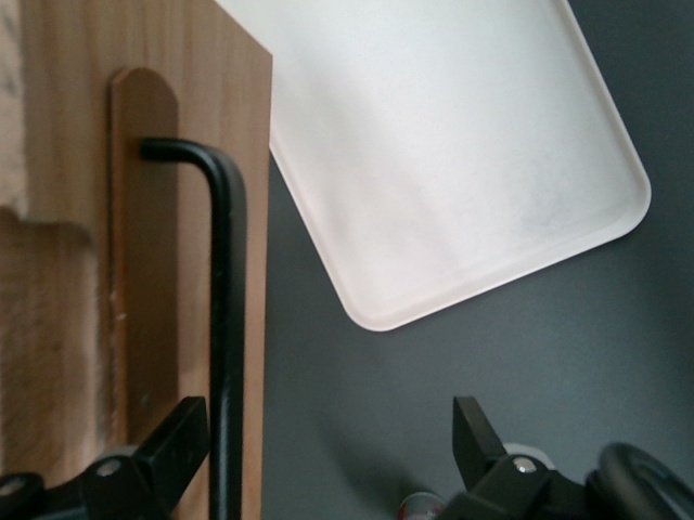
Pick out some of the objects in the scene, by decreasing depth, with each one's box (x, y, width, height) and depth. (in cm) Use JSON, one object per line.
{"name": "white tray", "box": [220, 0, 431, 330], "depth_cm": 35.9}
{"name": "wooden cabinet door", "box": [0, 0, 271, 519], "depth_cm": 11.4}

